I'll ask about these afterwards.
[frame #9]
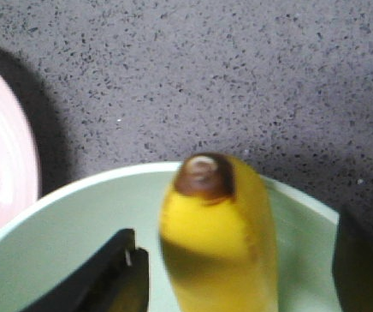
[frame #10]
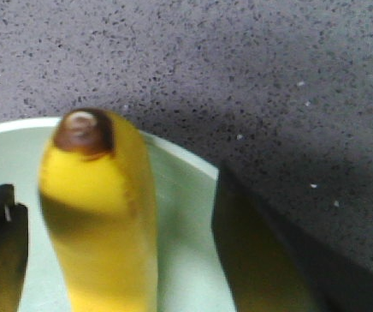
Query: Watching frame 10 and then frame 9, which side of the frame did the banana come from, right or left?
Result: left
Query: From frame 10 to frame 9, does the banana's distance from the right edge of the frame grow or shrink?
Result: shrink
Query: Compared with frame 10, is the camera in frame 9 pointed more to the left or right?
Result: left
